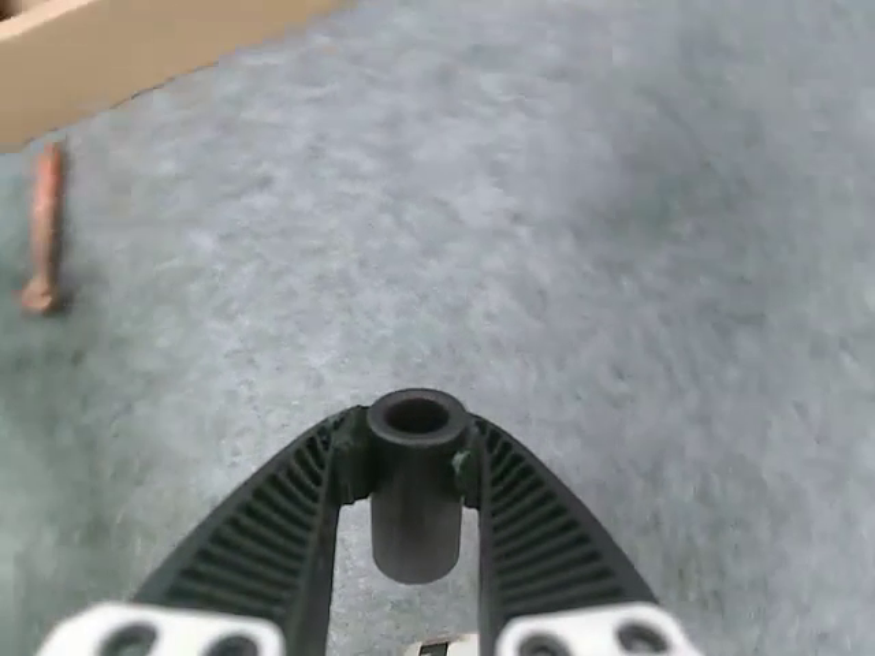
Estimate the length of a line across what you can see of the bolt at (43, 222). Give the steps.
Actual size ~ 8.0 cm
Opposite edges: (41, 313), (46, 144)
Size in pixels = sqrt((46 - 41)**2 + (313 - 144)**2) = 169 px
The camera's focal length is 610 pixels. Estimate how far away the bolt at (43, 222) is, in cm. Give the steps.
Depth = focal length * actual size / size in pixels = 610 * 8.0 / 169 = 28.9 cm
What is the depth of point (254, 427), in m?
0.282
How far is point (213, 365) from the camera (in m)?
0.283
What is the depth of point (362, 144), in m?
0.276
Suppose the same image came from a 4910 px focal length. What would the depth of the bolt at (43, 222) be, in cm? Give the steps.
Depth = focal length * actual size / size in pixels = 4910 * 8.0 / 169 = 232.4 cm
